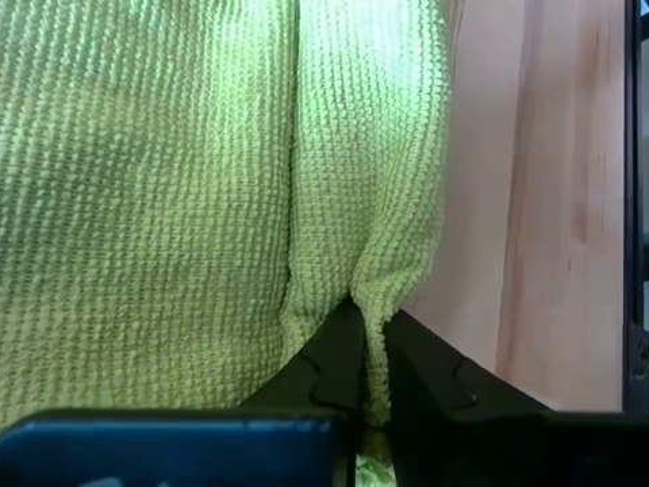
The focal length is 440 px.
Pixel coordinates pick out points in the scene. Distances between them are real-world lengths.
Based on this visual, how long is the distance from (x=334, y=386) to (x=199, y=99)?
79mm

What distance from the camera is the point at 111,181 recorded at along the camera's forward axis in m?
0.094

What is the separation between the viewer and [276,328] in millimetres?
109

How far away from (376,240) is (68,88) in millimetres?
73

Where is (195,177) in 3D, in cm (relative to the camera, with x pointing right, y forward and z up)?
(-3.0, 10.3, 1.5)

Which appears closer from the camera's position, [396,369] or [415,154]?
[396,369]

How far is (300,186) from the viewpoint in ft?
0.352

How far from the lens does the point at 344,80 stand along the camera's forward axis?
109 mm

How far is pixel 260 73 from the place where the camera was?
0.366 feet

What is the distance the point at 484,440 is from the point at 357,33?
99 mm

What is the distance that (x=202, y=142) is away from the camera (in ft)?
0.350

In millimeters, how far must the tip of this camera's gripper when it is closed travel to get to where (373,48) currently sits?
70

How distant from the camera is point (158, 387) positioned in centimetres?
9.4

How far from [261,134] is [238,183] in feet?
0.046

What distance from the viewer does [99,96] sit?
9.5cm

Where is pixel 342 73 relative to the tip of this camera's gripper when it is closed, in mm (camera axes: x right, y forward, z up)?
(-8, 0, 62)

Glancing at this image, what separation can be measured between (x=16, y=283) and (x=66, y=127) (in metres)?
0.032

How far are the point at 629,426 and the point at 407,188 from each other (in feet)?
0.234

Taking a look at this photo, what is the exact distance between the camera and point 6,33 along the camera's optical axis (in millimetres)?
88

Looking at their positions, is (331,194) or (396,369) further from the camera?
(331,194)

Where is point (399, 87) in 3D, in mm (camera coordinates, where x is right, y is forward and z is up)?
(18, 107, 38)

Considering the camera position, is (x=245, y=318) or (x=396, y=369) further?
(x=245, y=318)

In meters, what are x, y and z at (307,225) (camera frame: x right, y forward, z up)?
(-0.004, 0.105, 0.004)
